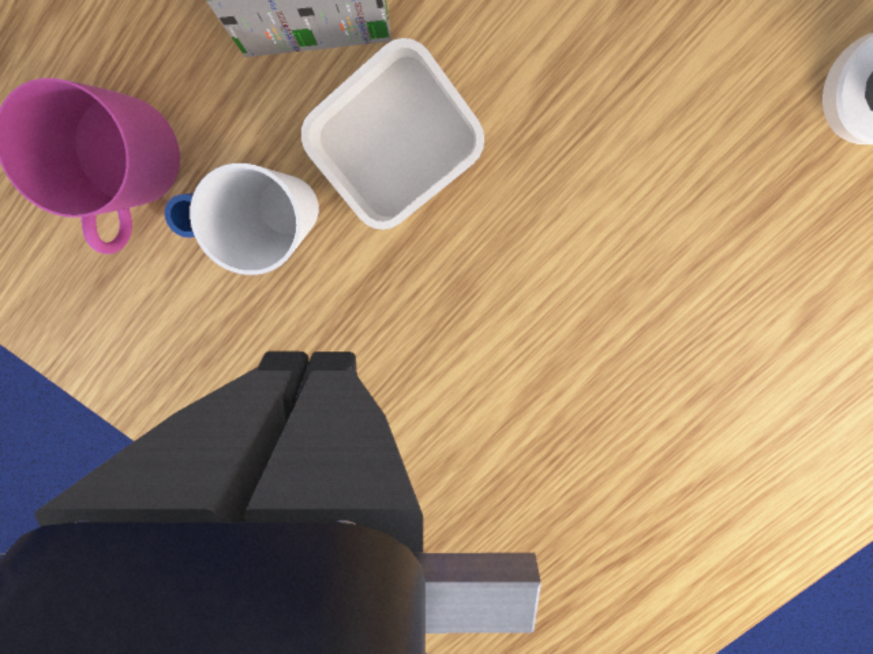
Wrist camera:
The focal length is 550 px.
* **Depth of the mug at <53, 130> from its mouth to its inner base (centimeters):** 8.6
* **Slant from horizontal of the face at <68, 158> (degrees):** 87
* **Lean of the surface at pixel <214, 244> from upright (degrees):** 7
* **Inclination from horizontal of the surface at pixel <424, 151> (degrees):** 0
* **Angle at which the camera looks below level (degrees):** 73
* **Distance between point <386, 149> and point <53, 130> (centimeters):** 27.5
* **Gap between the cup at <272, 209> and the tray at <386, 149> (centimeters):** 2.0
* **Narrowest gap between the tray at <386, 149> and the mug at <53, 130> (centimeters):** 11.8
